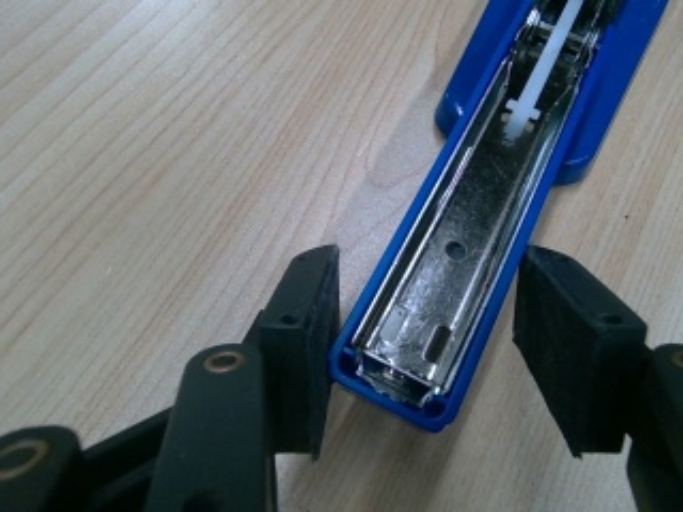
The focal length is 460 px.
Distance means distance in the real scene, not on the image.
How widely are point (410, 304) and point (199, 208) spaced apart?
8.4cm

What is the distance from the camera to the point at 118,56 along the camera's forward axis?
0.16 m

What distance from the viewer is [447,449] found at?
0.364 ft

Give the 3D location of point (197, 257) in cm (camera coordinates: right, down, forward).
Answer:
(-4.0, 0.0, 13.3)

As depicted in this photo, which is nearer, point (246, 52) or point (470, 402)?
point (470, 402)

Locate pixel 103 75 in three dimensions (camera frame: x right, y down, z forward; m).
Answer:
(-0.078, -0.060, 0.159)

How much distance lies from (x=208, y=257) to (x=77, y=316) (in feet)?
0.12

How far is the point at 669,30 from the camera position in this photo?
0.517 feet

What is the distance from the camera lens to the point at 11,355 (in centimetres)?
12.5

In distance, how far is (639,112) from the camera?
0.476 ft

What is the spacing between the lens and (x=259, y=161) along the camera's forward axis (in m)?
0.14

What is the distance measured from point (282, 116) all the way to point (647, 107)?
121mm

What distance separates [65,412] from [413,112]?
0.13 meters

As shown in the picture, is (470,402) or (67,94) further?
(67,94)

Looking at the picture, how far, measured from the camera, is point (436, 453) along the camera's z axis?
111 mm

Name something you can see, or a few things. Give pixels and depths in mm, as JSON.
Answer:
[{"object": "stapler", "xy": [462, 310], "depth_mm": 76}]

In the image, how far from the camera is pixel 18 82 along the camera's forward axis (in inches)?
6.27
